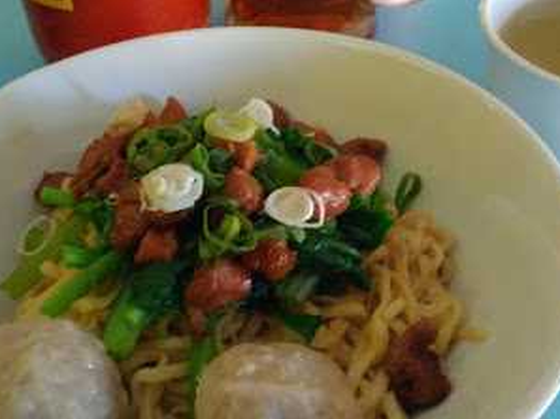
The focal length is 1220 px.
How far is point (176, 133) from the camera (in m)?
0.345
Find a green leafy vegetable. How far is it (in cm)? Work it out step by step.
Pixel: (142, 306)
Edge pixels: (108, 351), (174, 263)
Span in the image = sqrt((174 - 108)^2 + (351 - 263)^2) = 110 px
Actual span ≈ 2.9 cm
Depth = focal length * actual span / span in the image = 1220 * 2.9 / 110 = 32.2 cm
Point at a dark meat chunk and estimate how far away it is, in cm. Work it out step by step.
Pixel: (415, 368)
Edge pixels: (411, 327), (421, 406)
Span in the image = sqrt((421 - 411)^2 + (406 - 327)^2) = 80 px
Actual span ≈ 2.1 cm
Depth = focal length * actual span / span in the image = 1220 * 2.1 / 80 = 32.0 cm
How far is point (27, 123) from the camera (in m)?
0.361
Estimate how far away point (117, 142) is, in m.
0.353
